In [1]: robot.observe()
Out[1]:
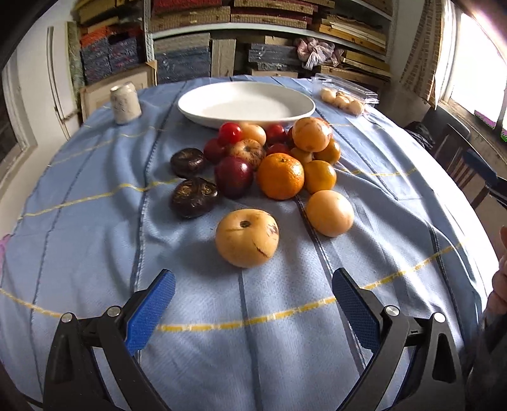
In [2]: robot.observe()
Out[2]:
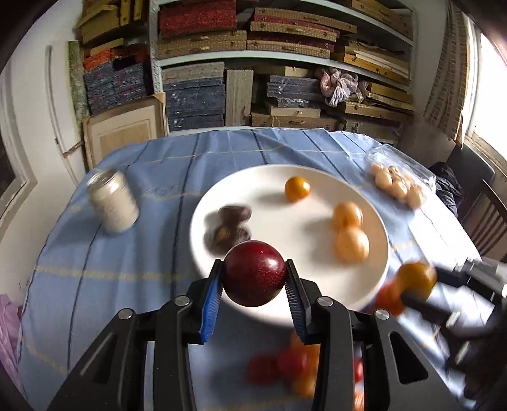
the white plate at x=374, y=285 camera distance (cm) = 17
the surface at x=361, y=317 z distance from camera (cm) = 7
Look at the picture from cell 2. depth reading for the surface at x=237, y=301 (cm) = 10
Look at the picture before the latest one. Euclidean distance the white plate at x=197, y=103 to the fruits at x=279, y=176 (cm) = 28
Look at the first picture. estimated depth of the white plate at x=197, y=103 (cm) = 33
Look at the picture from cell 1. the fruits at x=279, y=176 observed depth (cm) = 17
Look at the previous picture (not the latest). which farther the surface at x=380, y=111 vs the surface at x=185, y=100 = surface at x=380, y=111
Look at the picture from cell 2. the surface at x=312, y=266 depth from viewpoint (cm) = 22
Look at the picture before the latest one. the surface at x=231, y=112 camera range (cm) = 32
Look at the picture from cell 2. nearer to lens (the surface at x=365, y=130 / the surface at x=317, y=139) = surface at x=317, y=139
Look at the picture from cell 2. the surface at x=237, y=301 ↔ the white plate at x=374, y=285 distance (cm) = 16
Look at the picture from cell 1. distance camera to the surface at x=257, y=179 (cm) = 19
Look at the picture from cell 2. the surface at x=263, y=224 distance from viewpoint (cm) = 26
